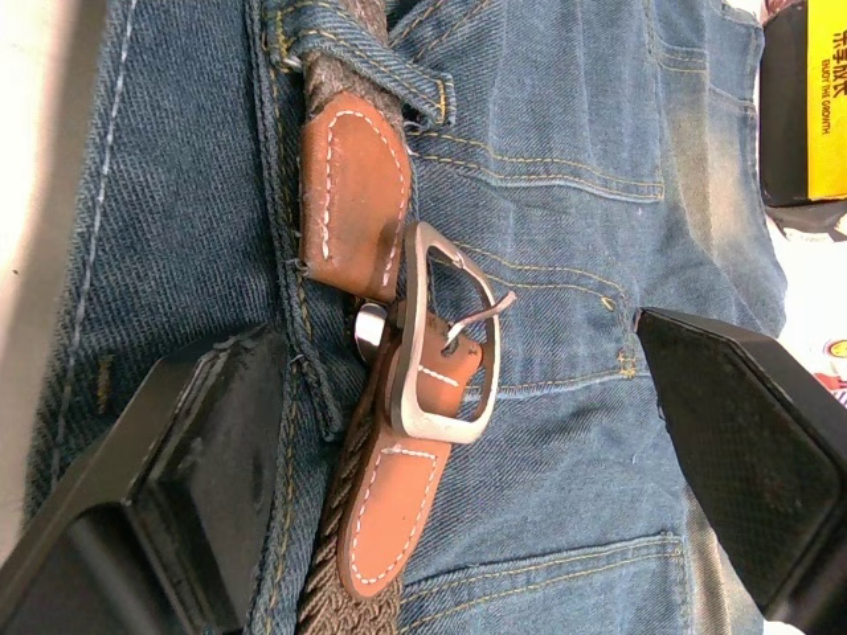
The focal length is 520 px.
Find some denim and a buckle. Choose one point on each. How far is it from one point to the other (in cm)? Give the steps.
Denim: at (584, 159), depth ≈ 20.1 cm
Buckle: at (410, 420), depth ≈ 10.1 cm
Difference in the image plane ≈ 10.3 cm
Depth difference = 20.1 - 10.1 = 10.0 cm
Total distance = √(difference in the image plane² + depth difference²) = √(10.3² + 10.0²) = 14.4 cm
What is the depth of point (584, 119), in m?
0.20
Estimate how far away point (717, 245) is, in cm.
32.9
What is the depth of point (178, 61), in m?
0.09
